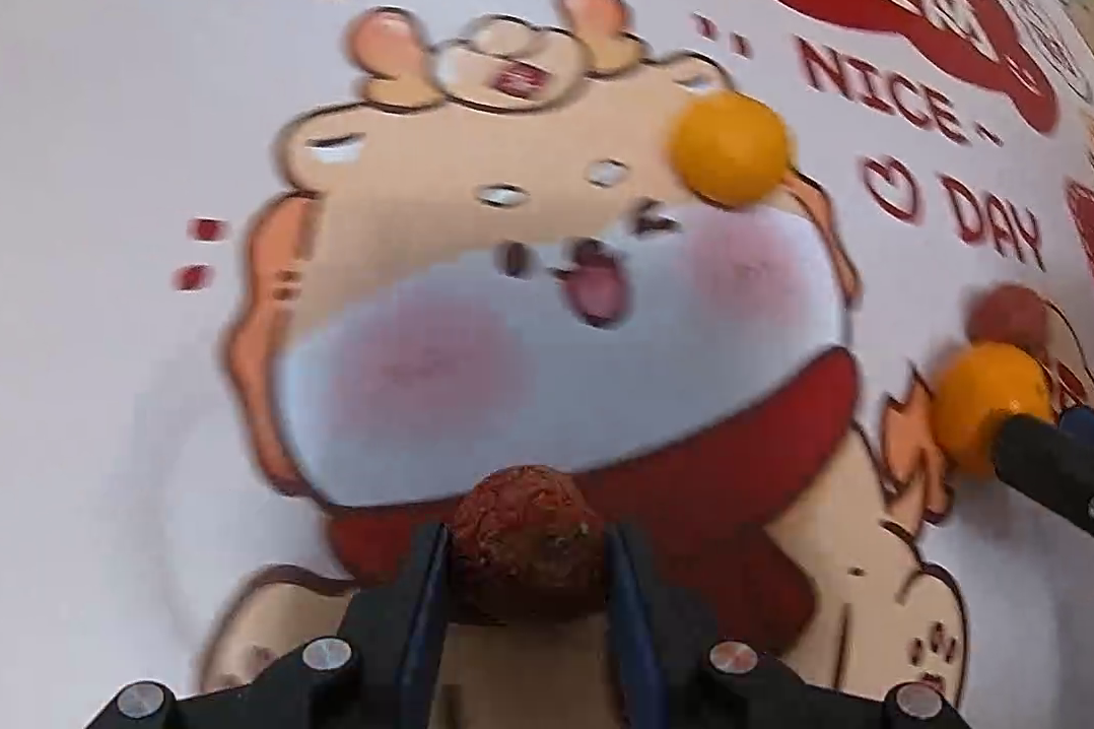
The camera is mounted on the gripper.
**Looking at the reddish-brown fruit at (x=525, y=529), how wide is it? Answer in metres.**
0.027 metres

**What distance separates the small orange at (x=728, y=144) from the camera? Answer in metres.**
0.147 metres

